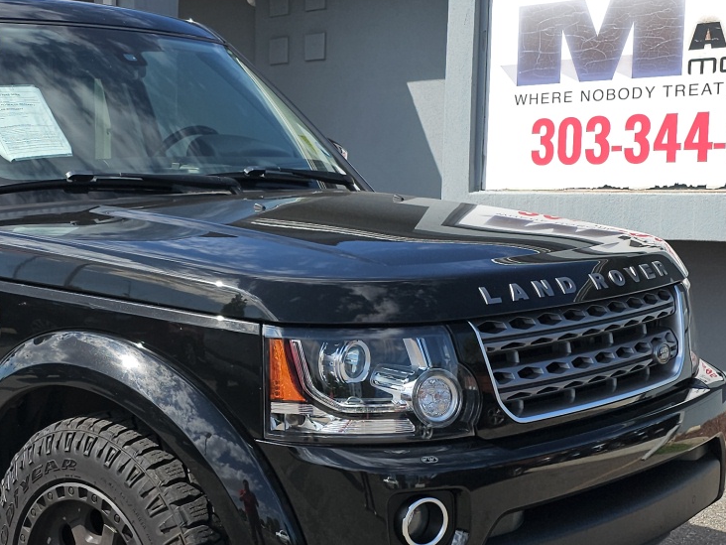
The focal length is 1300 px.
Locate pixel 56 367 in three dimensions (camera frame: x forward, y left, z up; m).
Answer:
(3.23, 0.78, -0.24)

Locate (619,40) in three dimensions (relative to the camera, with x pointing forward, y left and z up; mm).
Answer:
(8106, -1513, 1380)

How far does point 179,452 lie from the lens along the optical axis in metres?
3.02

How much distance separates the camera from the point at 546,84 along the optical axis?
8.43 meters

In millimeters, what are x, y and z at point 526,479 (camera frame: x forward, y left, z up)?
(3056, -374, -482)

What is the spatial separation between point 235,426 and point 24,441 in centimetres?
88

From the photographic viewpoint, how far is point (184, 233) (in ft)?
11.1

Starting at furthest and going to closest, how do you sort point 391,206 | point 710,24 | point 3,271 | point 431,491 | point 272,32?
point 272,32, point 710,24, point 391,206, point 3,271, point 431,491

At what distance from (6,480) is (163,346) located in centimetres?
65

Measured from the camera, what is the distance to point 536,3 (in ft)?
27.7

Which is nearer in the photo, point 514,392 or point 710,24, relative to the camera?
point 514,392

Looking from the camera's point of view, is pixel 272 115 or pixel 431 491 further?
pixel 272 115

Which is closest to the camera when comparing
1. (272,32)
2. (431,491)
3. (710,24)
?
(431,491)

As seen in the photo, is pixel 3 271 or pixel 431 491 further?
pixel 3 271

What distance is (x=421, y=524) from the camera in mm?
2900

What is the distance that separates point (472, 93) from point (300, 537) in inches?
241

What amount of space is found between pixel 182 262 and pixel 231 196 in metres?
0.91

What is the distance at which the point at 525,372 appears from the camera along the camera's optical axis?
318 centimetres

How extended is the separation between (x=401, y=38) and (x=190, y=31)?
5.19m

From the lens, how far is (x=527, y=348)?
3202 mm

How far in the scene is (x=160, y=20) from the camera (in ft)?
15.7

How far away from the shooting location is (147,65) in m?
4.45

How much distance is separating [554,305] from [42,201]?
1509 mm
